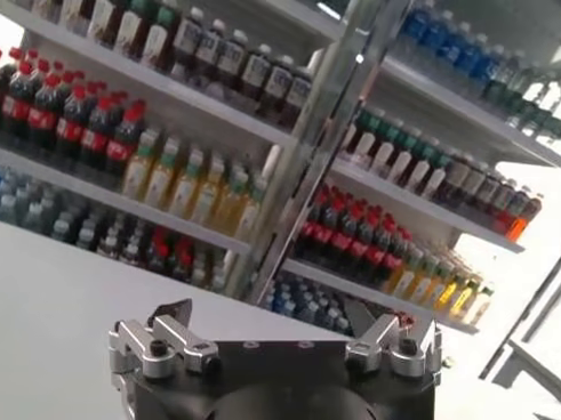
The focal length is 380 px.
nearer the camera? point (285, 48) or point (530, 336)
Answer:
That would be point (285, 48).
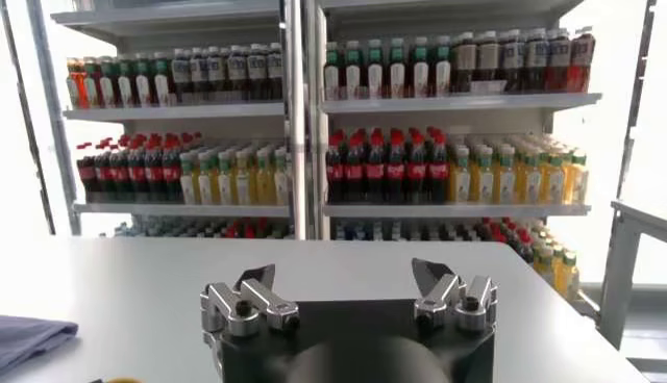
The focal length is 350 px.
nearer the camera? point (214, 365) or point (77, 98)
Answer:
That would be point (214, 365).
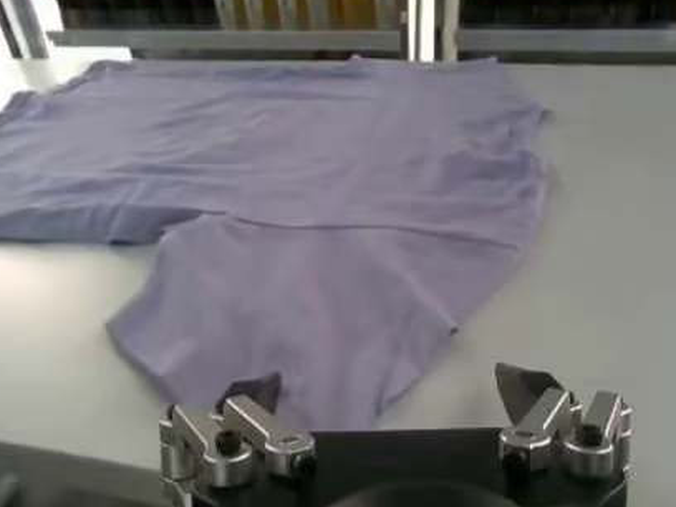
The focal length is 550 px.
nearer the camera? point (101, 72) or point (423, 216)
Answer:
That would be point (423, 216).
